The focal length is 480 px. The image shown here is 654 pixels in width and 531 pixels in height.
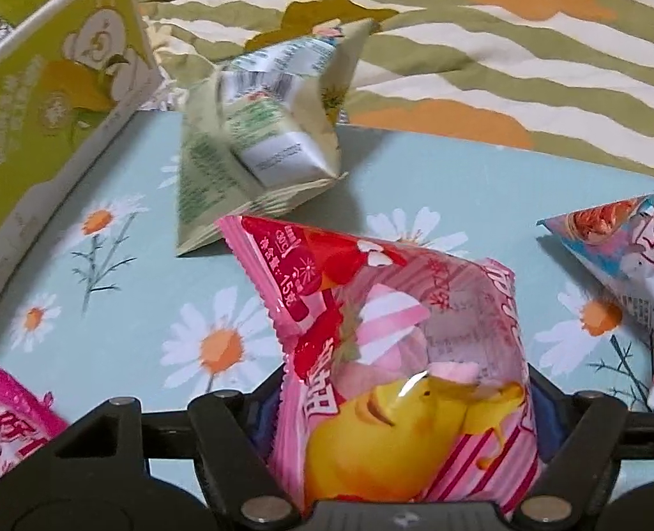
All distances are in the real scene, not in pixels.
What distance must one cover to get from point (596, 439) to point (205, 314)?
7.42 inches

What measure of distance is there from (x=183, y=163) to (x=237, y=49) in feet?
2.031

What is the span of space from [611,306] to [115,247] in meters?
0.267

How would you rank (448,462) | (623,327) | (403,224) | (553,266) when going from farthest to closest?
(403,224)
(553,266)
(623,327)
(448,462)

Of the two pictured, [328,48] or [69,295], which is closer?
[328,48]

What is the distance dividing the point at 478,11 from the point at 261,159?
662mm

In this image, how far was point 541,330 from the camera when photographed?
193 millimetres

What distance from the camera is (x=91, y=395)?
0.209 metres

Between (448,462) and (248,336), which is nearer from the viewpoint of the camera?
(448,462)

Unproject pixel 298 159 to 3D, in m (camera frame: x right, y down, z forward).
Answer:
(-0.012, -0.042, 0.189)

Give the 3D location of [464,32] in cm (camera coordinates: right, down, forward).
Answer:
(19.7, -35.4, 63.7)

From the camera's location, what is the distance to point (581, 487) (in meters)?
0.056

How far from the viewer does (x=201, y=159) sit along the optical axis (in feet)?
0.702

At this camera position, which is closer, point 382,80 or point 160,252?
point 160,252

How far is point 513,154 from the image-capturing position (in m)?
0.260

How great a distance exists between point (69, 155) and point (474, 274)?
0.281 meters

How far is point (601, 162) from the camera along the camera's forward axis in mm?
476

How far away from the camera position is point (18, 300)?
0.251 m

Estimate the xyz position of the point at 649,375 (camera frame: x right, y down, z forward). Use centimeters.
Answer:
(14.0, 5.0, 17.0)

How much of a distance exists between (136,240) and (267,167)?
0.110 metres

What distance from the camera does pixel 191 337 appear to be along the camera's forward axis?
220 mm

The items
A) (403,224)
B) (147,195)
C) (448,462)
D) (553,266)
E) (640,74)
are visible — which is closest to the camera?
(448,462)

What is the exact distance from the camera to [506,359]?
104 millimetres
